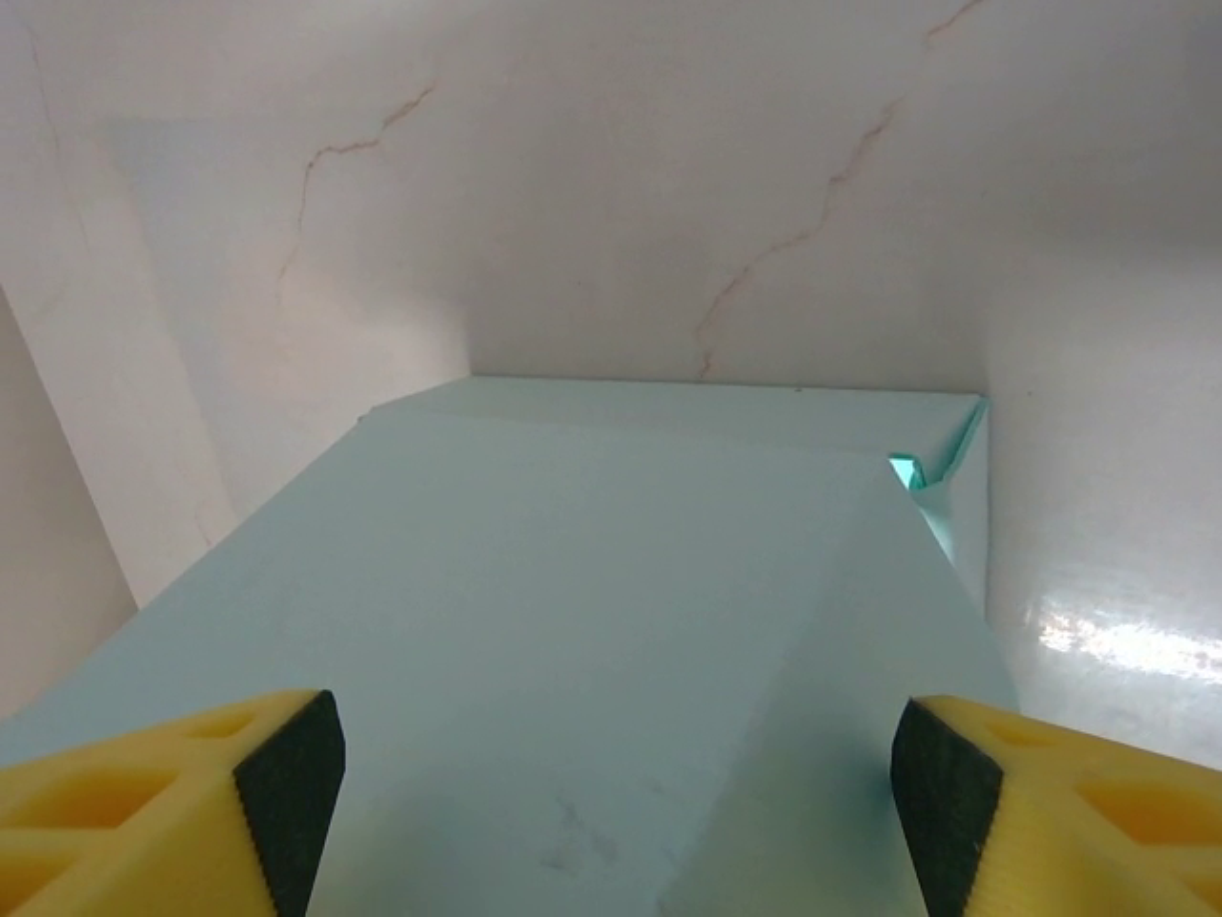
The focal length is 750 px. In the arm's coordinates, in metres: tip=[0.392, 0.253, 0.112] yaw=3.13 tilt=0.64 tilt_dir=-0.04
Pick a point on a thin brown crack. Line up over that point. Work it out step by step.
Thin brown crack: at (409, 106)
Going straight down, the gripper lands at: (618, 726)
Error right in the image ≈ -0.143 m
Error up in the image ≈ 0.069 m
Image right, in the arm's axes = (cos(yaw), sin(yaw)) = (cos(3.13), sin(3.13)) = (-1.000, 0.012)
Image up, in the arm's axes = (-sin(yaw), cos(yaw)) = (-0.012, -1.000)
Move = error right × image right + error up × image up = -0.143 × (-1.000, 0.012) + 0.069 × (-0.012, -1.000) = (0.142, -0.071) m
Goal = tip + move = (0.392, 0.253) + (0.142, -0.071) = (0.534, 0.182) m
Length of the move = √(0.142² + (-0.071)²) = 0.159 m
Lined up to begin with (within 0.02 m)? 0.159 ≥ 0.02, so no
